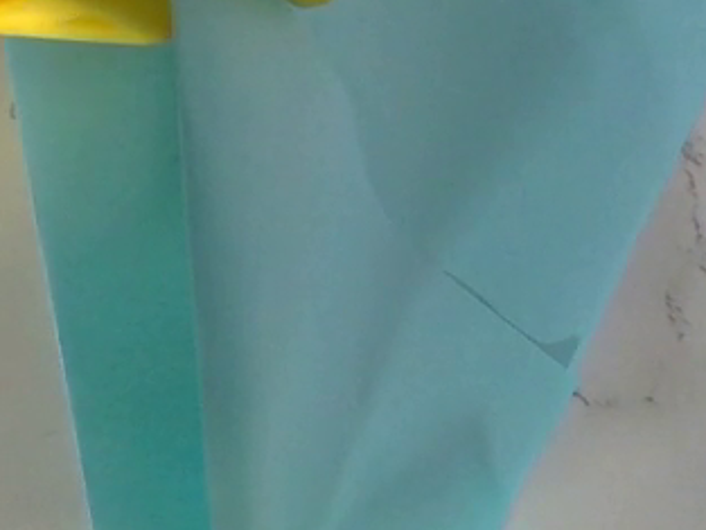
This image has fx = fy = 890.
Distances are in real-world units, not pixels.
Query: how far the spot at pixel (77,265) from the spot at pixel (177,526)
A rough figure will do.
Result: Roughly 4 centimeters
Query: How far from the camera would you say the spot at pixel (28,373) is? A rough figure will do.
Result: Roughly 11 centimeters
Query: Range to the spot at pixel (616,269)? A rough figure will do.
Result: Roughly 14 centimeters
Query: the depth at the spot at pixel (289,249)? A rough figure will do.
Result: Roughly 12 centimeters
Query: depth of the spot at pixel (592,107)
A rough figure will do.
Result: Roughly 14 centimeters
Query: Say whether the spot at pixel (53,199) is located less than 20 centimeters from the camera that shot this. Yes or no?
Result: Yes
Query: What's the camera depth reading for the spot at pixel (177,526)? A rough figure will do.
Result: Roughly 11 centimeters
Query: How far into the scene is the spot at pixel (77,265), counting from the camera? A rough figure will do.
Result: Roughly 12 centimeters
